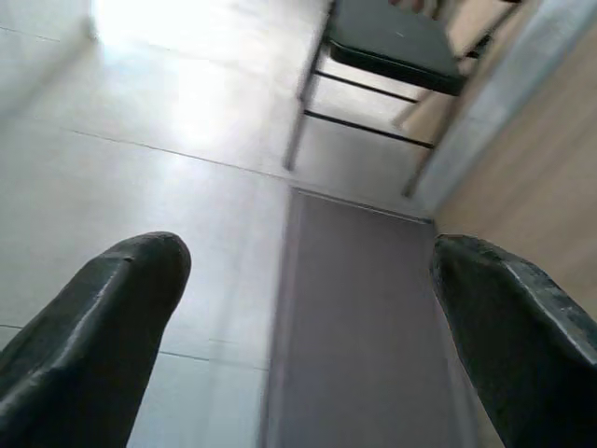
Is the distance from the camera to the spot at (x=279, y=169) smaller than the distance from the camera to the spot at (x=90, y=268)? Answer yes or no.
No.
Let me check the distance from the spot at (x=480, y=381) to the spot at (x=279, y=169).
Approximately 1.085 metres.
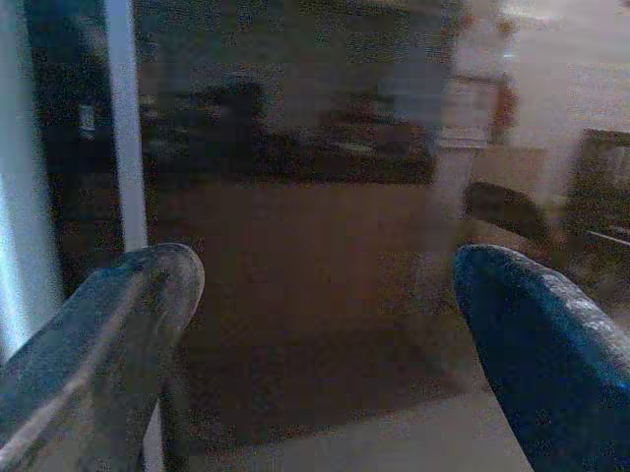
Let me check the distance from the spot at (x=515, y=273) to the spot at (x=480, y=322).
Approximately 0.013 metres.
